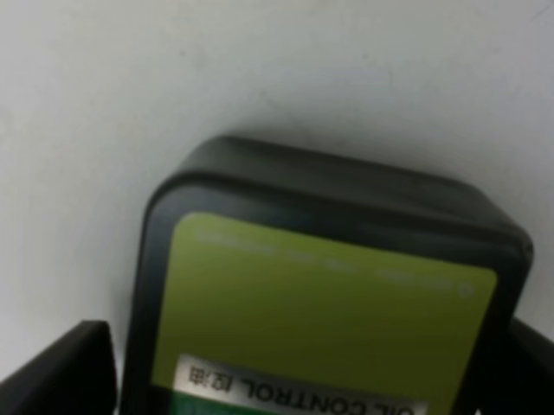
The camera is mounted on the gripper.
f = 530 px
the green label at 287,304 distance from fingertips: 3.5 centimetres
